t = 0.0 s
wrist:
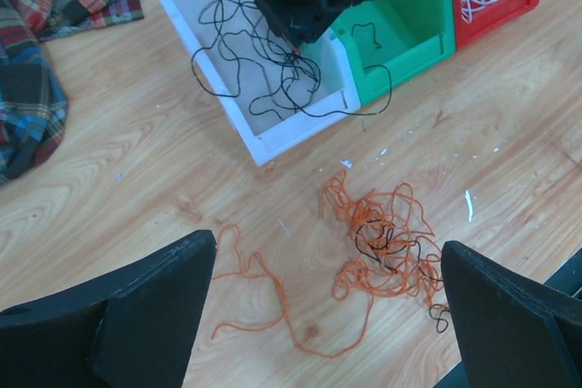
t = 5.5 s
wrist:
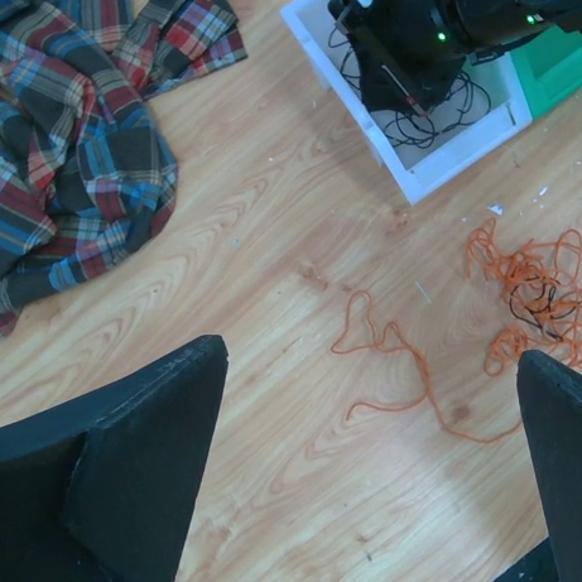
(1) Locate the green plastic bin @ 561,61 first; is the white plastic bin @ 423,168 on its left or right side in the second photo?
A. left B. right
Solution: A
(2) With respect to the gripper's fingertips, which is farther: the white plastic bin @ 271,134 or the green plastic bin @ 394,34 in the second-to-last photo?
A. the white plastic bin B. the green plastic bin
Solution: B
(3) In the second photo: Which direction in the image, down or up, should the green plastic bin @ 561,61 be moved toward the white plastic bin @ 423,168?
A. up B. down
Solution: B
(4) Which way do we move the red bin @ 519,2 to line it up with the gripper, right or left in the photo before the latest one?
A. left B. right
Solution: A
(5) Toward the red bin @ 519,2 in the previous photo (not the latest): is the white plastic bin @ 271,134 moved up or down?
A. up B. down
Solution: A
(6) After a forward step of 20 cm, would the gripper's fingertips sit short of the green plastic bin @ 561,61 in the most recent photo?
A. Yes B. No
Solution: A
